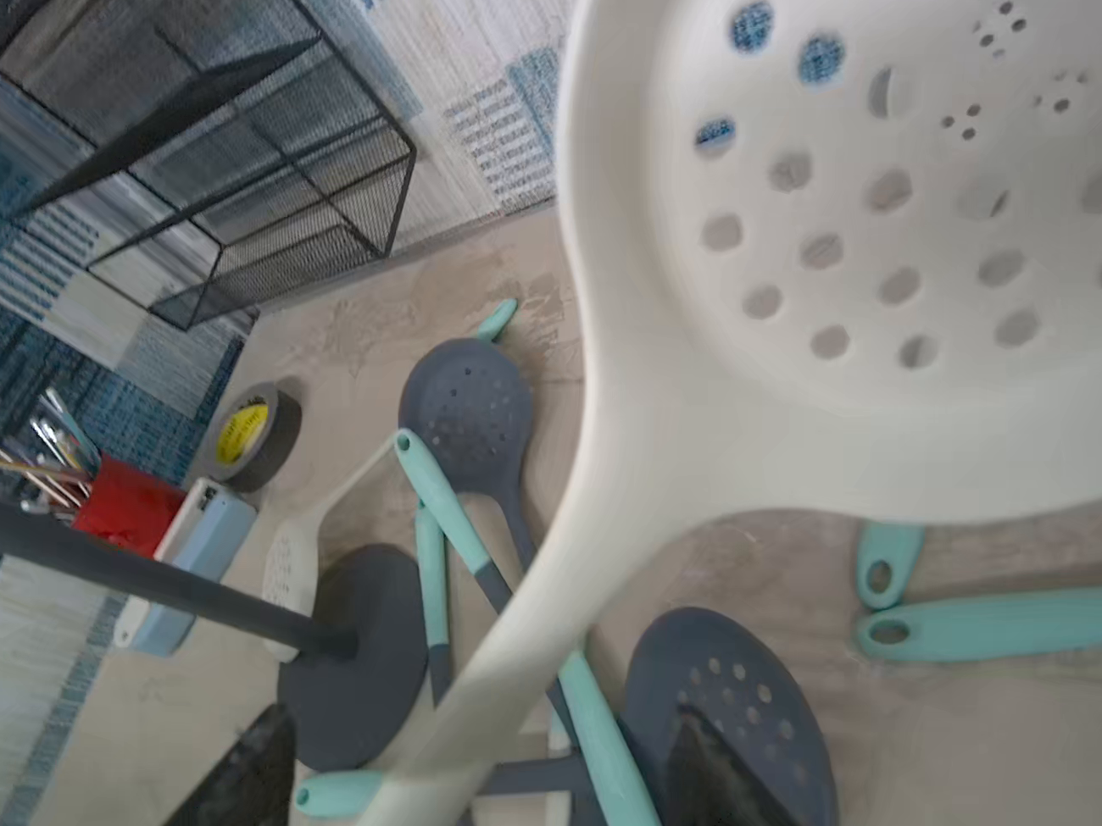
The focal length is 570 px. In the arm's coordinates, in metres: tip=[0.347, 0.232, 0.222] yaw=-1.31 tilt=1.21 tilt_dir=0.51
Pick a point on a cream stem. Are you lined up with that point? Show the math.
Cream stem: at (523, 650)
Going straight down, the gripper lands at: (485, 747)
Gap right in the picture ≈ 0.017 m
Gap up in the picture ≈ 0.008 m
Picture right, in the arm's axes = (cos(yaw), sin(yaw)) = (cos(-1.31), sin(-1.31)) = (0.258, -0.966)
Picture up, in the arm's axes = (-sin(yaw), cos(yaw)) = (0.966, 0.258)
Move = gap right × picture right + gap up × picture up = 0.017 × (0.258, -0.966) + 0.008 × (0.966, 0.258) = (0.012, -0.014) m
Goal = tip + move = (0.347, 0.232) + (0.012, -0.014) = (0.359, 0.218) m
Distance to move = √(0.012² + (-0.014)²) = 0.018 m
Lined up (within 0.02 m)? 0.018 < 0.02, so yes
